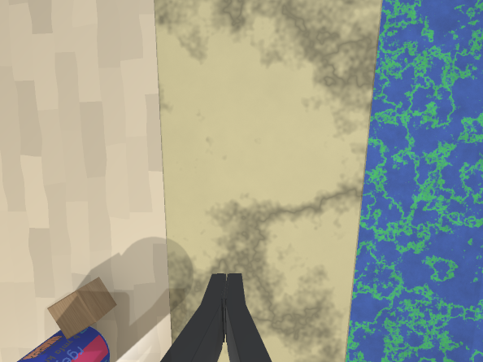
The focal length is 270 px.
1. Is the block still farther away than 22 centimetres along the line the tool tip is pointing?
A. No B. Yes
A
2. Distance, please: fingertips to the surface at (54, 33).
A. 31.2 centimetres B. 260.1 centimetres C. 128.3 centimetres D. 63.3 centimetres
A
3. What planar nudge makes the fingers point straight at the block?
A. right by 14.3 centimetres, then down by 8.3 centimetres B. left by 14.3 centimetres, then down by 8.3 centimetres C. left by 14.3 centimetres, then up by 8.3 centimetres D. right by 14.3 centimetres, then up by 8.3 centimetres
B
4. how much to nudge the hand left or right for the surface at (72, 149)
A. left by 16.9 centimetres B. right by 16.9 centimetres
A
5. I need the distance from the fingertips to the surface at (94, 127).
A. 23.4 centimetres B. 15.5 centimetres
A
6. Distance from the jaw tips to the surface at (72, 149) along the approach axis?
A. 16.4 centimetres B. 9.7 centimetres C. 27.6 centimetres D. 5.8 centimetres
A
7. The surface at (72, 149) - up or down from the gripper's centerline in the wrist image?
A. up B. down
A
